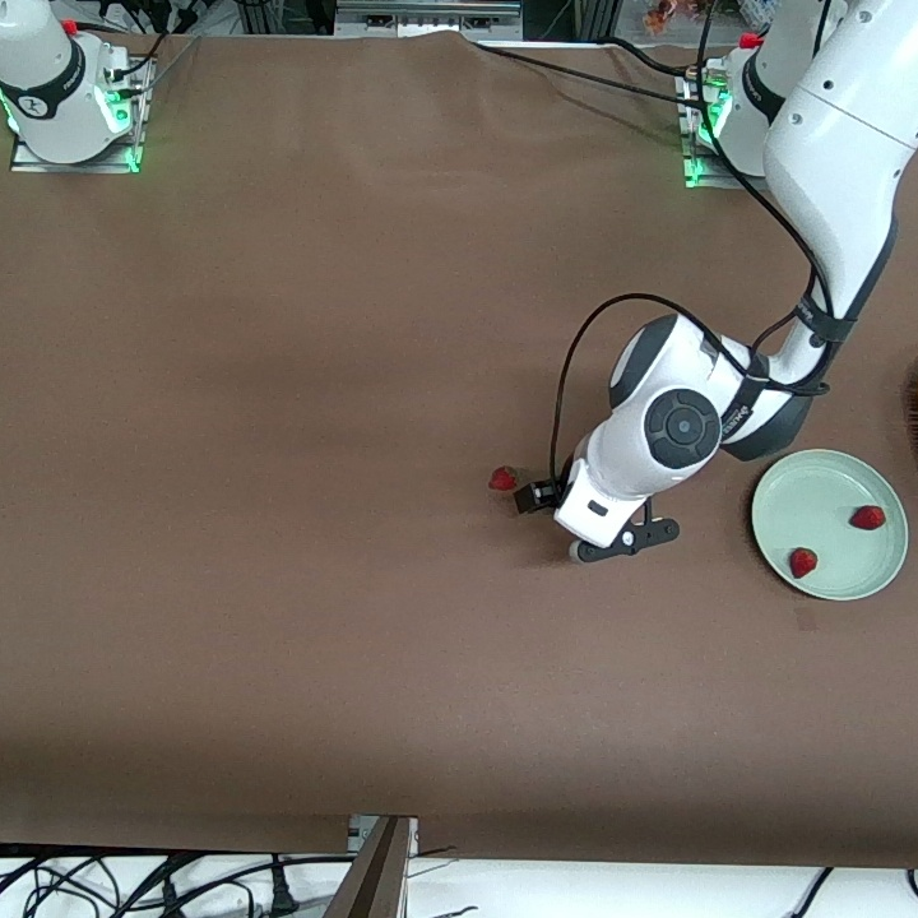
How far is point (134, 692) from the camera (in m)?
1.012
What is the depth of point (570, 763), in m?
0.986
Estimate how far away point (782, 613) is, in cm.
104.4
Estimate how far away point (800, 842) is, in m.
0.962
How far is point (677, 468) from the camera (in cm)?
72.3
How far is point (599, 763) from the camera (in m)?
0.989
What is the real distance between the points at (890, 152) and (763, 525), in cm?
54.5
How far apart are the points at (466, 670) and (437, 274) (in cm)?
55.5
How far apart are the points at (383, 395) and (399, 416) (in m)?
0.038
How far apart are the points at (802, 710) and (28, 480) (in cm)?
102.1
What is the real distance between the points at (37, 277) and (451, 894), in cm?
98.9
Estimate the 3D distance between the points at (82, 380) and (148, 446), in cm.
14.0
